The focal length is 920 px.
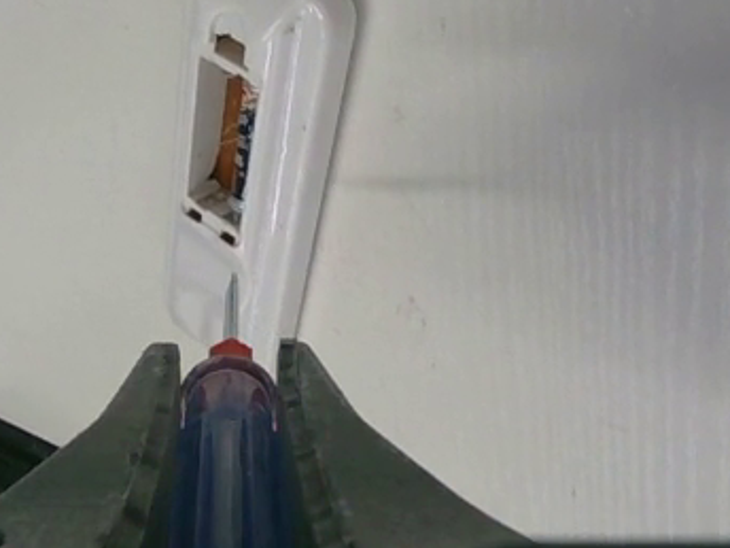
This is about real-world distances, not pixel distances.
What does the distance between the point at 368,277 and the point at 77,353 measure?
18.4 centimetres

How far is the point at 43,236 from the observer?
37.0cm

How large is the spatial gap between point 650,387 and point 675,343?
1.5 cm

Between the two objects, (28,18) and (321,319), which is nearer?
(321,319)

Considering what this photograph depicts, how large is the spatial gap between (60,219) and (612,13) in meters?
0.240

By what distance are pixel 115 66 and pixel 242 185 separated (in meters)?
0.076

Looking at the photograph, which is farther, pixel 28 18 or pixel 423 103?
pixel 28 18

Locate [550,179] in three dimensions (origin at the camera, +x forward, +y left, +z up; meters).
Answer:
(0.215, -0.041, 0.022)

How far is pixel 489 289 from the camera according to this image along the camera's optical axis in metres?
0.239

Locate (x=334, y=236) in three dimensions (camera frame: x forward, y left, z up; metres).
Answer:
(0.265, 0.010, 0.011)

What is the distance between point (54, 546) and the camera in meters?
0.068

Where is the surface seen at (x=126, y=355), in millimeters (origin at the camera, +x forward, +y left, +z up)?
(366, 98, -33)

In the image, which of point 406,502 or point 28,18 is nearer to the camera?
point 406,502

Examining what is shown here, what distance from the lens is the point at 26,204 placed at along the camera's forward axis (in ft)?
1.205

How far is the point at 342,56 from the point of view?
224mm

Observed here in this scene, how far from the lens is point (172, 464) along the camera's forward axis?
0.099 metres

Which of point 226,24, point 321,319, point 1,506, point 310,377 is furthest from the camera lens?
point 321,319

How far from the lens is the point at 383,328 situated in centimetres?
26.9

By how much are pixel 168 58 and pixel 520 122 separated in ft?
0.387

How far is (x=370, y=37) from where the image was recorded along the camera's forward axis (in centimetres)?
22.8

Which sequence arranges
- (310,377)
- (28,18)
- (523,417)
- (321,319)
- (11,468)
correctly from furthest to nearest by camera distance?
(11,468) > (28,18) > (321,319) > (523,417) > (310,377)

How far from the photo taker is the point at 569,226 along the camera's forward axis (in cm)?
21.7

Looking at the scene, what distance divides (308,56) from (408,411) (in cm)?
11.1
